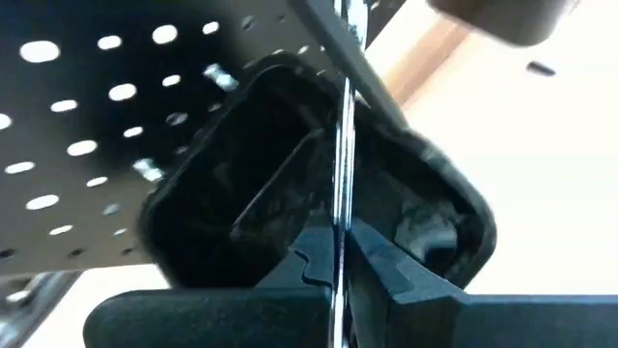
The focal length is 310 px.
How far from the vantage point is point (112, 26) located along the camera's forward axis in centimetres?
10.2

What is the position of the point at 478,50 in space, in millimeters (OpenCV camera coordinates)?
(110, -83, 204)

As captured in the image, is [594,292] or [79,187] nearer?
[79,187]

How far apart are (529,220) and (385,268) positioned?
0.15 metres

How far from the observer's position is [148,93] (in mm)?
122

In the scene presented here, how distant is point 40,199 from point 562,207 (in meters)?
0.25

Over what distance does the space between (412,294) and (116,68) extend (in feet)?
0.39

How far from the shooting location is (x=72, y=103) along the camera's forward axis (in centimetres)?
10.8

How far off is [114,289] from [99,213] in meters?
0.17

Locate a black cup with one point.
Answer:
(290, 193)

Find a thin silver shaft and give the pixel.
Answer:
(342, 146)

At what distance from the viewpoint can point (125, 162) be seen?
13.4 cm

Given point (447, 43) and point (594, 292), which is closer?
point (594, 292)

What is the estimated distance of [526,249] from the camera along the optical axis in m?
0.17

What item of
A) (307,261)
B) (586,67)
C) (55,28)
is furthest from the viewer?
(586,67)

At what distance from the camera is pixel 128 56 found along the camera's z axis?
110mm

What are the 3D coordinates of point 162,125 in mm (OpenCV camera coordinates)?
(-64, -22, 134)

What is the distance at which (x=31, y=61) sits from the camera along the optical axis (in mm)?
95

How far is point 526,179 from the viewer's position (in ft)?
0.59
